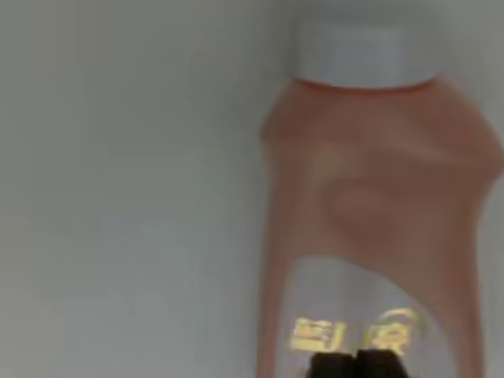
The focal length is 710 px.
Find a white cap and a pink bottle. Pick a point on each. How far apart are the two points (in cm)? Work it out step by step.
White cap: pixel (366, 40), depth ≈ 15.0 cm
Pink bottle: pixel (386, 162), depth ≈ 15.6 cm
Difference in the image plane ≈ 2.6 cm
Depth difference = 15.6 - 15.0 = 0.6 cm
Distance = √(difference in the image plane² + depth difference²) = √(2.6² + 0.6²) = 2.7 cm
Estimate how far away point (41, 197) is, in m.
0.16
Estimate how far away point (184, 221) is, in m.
0.16
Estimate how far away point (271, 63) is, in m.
0.15
